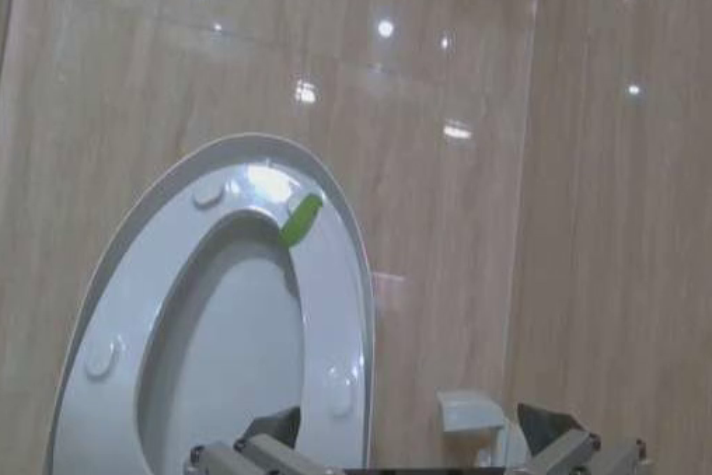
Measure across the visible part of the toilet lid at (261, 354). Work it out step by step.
Real size ≈ 37.7 cm
Edge pixels: (69, 347), (372, 359)
Size in pixels = √((372 - 69)² + (359 - 347)²) = 303 px
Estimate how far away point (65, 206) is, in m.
0.875
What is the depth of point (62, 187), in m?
0.879
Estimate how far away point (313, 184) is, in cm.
67.1
